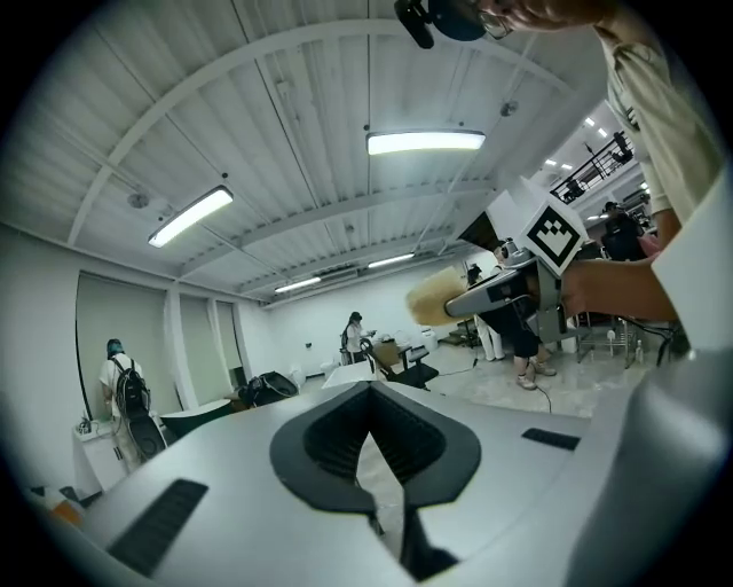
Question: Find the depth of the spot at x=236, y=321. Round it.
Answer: approximately 147 in

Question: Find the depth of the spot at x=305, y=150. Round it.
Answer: approximately 51 in

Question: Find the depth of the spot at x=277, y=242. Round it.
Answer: approximately 106 in

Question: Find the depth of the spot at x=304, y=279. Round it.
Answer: approximately 170 in

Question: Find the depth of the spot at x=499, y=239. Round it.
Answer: approximately 107 in

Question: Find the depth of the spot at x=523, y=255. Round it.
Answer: approximately 6 in

